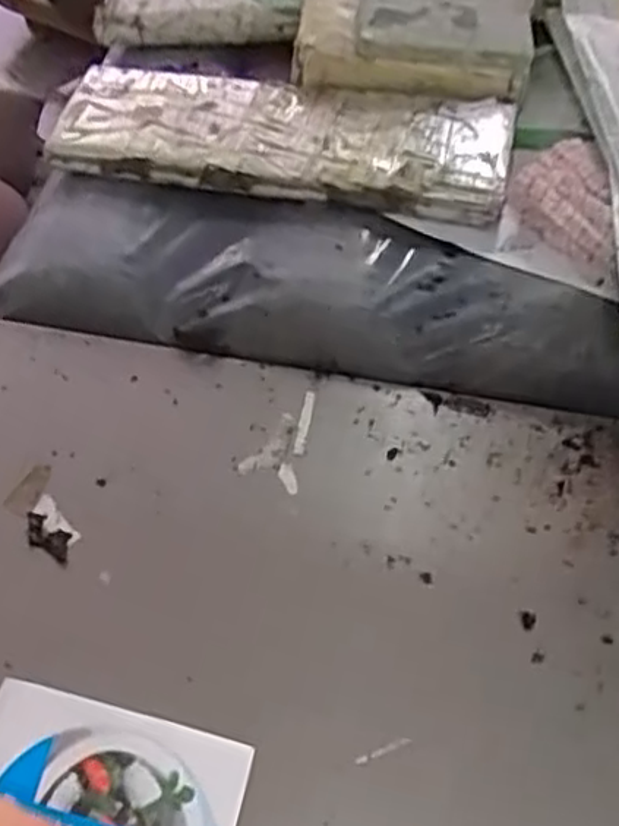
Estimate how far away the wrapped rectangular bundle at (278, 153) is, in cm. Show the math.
Opposite edges: (54, 124), (507, 165)
Physical span ~ 39.3 cm
Apparent span = sqrt((507 - 54)**2 + (165 - 124)**2) = 455 px
Focal length ~ 880 px
Depth = focal length * physical span / apparent span = 880 * 39.3 / 455 = 76.0 cm
